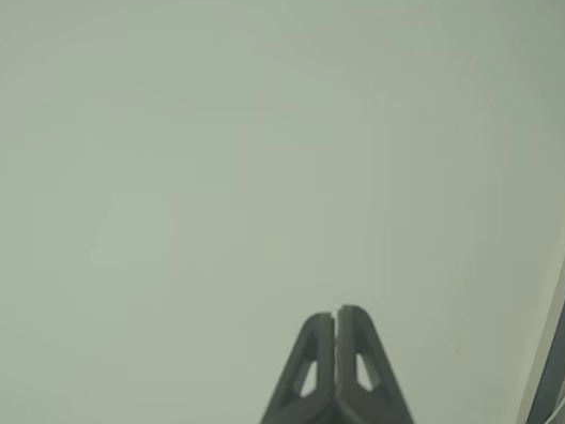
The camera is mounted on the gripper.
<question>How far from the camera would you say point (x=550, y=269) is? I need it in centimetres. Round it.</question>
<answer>81</answer>
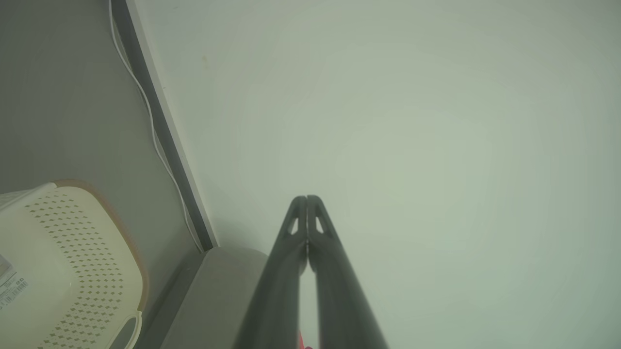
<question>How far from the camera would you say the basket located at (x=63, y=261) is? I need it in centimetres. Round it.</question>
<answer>41</answer>
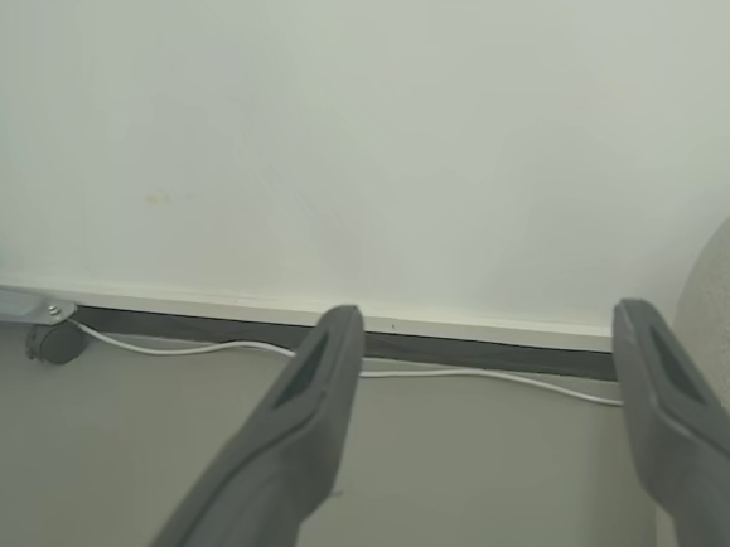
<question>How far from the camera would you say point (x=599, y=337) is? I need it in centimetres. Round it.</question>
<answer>65</answer>
